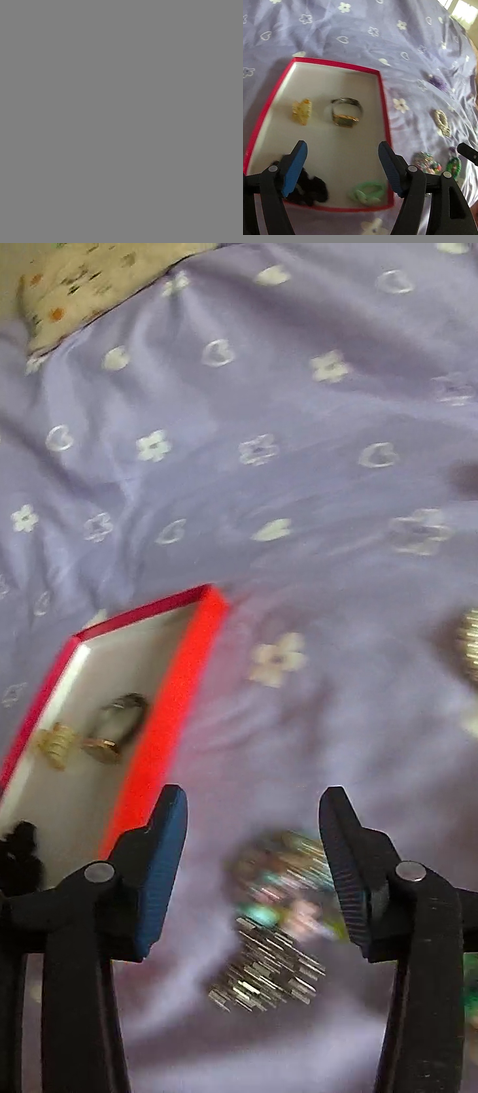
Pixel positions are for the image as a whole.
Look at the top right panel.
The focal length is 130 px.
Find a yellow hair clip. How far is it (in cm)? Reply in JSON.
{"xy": [301, 110], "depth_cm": 20.4}
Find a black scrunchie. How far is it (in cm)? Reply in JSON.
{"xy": [311, 190], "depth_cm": 13.8}
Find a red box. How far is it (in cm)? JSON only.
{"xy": [279, 95], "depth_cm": 23.4}
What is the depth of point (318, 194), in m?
0.134
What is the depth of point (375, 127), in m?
0.232
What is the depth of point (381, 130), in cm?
22.2
